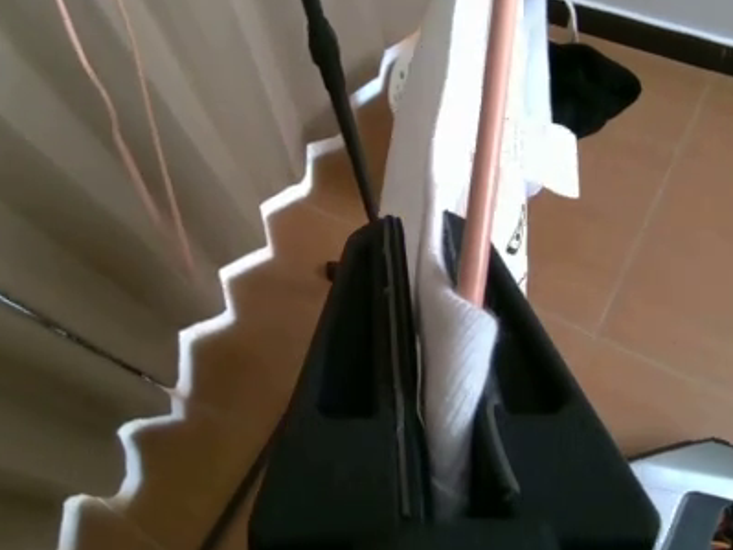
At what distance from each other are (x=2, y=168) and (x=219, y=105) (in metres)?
0.39

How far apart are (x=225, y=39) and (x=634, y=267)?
983 millimetres

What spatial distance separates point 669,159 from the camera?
144.2 cm

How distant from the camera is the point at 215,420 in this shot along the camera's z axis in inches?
52.24

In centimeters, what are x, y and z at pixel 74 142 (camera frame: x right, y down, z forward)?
(-42.6, -19.3, 86.6)

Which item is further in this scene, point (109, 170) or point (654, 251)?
point (654, 251)

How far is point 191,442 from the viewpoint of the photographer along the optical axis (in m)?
1.32

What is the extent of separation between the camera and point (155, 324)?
1.25m

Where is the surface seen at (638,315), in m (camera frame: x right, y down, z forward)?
(0.586, 0.087, 1.286)

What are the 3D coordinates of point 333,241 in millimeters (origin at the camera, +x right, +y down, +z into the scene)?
(-83, -81, 1473)

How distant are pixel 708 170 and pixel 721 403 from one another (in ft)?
1.86

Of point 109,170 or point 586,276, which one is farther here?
point 586,276

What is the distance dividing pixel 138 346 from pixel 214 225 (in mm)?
289

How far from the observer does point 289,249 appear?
1484mm

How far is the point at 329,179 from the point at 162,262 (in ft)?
1.77

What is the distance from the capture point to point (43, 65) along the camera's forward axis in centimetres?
77.1

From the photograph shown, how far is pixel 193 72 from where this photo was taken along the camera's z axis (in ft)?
3.24

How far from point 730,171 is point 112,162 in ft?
4.38

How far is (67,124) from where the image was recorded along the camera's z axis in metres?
0.84

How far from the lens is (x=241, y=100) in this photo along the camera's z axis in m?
1.12
